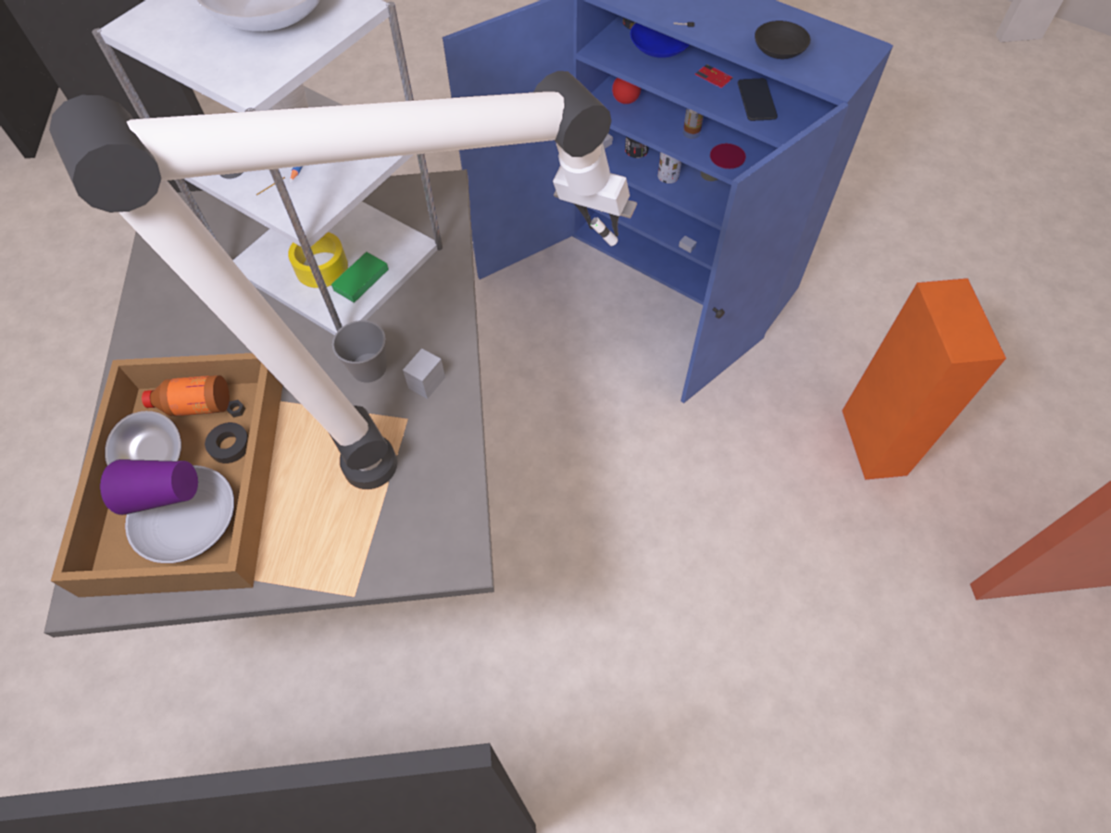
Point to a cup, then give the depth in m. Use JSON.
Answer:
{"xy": [361, 348], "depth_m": 1.378}

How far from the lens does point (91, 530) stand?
3.925 feet

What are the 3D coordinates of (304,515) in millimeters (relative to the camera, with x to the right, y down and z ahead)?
(-396, 157, 1238)

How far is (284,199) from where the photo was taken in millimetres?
1107

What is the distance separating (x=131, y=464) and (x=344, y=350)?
0.376m

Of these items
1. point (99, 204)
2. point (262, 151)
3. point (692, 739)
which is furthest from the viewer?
point (692, 739)

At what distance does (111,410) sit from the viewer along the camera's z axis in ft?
4.168

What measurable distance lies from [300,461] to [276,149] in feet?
2.192

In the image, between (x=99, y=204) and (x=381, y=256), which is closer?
(x=99, y=204)

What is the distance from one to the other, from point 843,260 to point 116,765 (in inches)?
100.49

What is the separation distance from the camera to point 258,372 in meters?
1.337

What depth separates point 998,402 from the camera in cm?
235.6

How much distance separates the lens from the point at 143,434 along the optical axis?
125.6cm

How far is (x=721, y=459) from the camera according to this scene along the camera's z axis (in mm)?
2270

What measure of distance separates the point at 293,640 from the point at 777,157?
5.386ft

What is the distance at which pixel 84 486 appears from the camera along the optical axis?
46.71 inches

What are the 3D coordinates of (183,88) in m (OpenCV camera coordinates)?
(-1.087, -0.960, 2.299)
